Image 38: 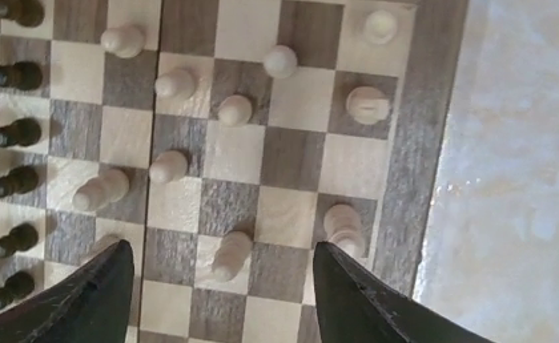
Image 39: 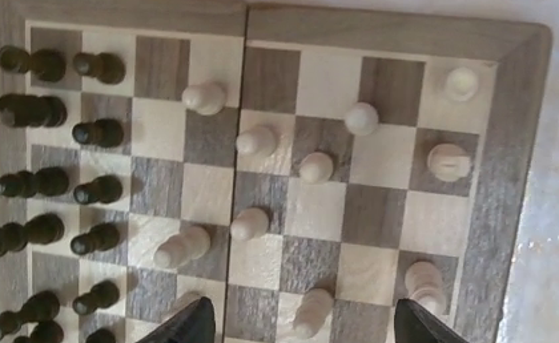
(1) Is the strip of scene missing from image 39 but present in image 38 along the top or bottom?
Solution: Bottom
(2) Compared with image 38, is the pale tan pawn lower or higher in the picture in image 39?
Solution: Lower
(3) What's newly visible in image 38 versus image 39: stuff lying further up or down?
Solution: Down
